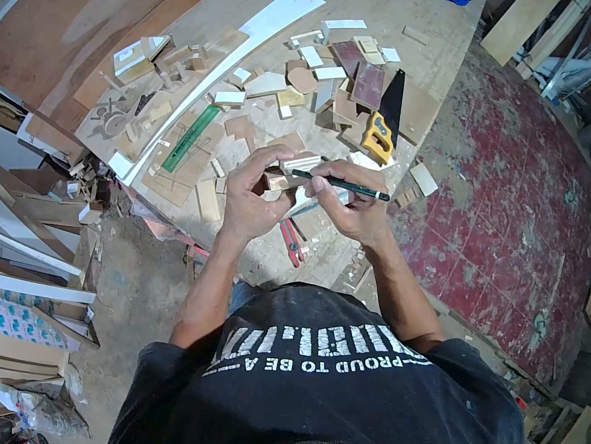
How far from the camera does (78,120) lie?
1.006m

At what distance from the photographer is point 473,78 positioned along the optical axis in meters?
1.510

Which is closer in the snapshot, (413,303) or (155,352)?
(155,352)

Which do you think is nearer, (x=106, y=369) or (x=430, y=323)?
(x=430, y=323)

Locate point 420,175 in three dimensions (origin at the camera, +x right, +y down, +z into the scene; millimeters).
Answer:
(712, -270, 1387)

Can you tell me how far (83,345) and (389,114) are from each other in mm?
2217

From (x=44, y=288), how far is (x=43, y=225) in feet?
1.405

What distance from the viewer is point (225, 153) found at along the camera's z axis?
2.510ft

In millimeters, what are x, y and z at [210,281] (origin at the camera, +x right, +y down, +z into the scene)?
(-118, 82, 351)

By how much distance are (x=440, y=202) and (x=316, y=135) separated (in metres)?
1.030

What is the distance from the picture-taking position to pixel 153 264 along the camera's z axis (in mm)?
1439

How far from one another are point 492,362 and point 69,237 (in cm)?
312.9

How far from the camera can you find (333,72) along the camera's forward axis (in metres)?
0.817

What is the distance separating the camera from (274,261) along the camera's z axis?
74.6 centimetres

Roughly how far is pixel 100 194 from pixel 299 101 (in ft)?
4.839

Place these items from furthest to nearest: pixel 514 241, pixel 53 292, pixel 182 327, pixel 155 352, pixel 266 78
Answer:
pixel 514 241, pixel 53 292, pixel 266 78, pixel 182 327, pixel 155 352

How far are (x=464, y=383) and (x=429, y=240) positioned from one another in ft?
4.356

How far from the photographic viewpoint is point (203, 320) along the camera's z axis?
34.9 cm

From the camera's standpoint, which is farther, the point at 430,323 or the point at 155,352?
the point at 430,323

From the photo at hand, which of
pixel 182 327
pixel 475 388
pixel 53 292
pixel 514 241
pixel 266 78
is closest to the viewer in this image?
pixel 475 388

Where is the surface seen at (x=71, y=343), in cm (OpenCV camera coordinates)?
(-157.6, 83.9, 122.5)

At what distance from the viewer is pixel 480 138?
1500 mm

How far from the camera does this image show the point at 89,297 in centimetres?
135.8
